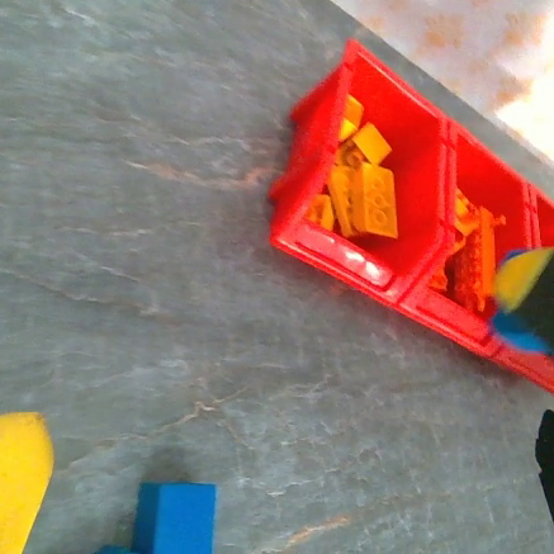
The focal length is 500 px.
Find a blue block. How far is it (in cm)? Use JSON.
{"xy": [176, 512], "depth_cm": 25.1}
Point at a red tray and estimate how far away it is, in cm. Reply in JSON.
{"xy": [435, 157], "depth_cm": 42.5}
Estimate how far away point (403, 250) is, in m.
0.406
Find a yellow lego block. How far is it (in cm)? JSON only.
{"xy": [373, 204], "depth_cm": 41.4}
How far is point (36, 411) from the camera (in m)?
0.258
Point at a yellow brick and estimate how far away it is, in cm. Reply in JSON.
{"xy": [320, 212], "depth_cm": 38.9}
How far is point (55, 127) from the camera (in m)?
0.317
